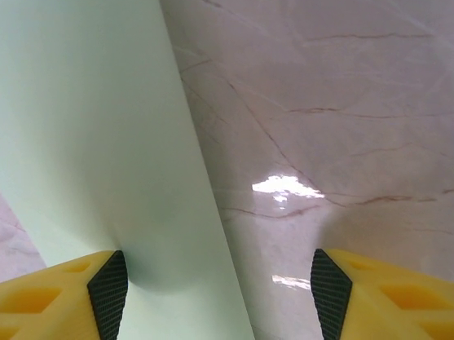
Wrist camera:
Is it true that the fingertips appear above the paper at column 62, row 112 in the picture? No.
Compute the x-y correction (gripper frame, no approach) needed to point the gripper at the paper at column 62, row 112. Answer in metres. The gripper should go 0.049 meters to the left and 0.037 meters up.
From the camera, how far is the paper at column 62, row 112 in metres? I'd say 0.100 meters.
